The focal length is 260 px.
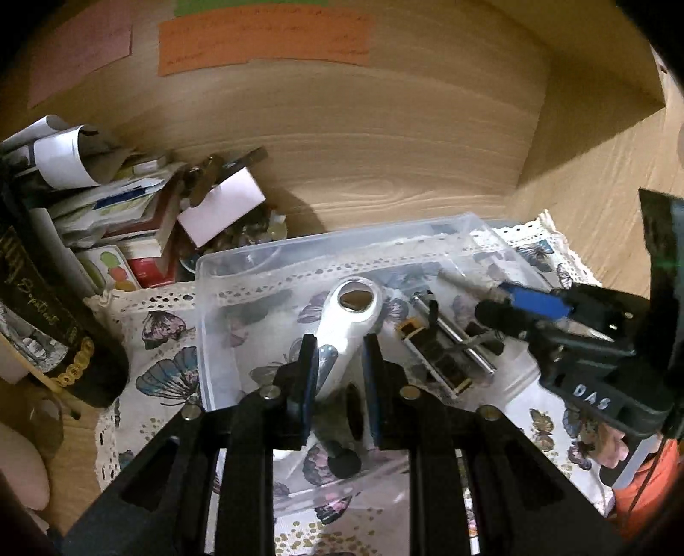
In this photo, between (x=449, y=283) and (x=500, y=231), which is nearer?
(x=449, y=283)

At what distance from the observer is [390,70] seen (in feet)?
0.69

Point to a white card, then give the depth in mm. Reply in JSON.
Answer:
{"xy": [222, 205], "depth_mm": 192}

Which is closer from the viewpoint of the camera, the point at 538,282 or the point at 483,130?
the point at 538,282

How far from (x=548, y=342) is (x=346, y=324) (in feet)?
0.44

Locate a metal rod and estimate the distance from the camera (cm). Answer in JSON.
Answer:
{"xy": [462, 338], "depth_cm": 20.8}

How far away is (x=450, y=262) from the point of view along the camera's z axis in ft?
0.97

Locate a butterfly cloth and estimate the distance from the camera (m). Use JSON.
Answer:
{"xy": [171, 377], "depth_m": 0.160}

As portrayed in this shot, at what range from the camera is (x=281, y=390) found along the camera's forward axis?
0.08 meters

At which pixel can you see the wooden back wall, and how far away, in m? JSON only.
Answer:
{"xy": [385, 141], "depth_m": 0.273}

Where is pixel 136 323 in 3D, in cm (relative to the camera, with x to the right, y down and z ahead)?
(-18.1, 4.1, 17.5)

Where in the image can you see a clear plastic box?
(240, 267)

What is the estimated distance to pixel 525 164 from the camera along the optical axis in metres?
0.35

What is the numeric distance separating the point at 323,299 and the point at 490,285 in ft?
0.64

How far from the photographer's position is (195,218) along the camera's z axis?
187 mm

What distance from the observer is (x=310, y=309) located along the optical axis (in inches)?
9.13

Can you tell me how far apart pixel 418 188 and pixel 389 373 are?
30.4 centimetres

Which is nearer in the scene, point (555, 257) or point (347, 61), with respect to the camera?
point (347, 61)

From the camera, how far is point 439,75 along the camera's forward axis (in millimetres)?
224

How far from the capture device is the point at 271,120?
8.63 inches

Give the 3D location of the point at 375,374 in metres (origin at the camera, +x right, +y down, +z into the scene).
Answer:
(0.012, 0.035, 0.089)

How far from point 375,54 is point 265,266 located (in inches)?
9.37
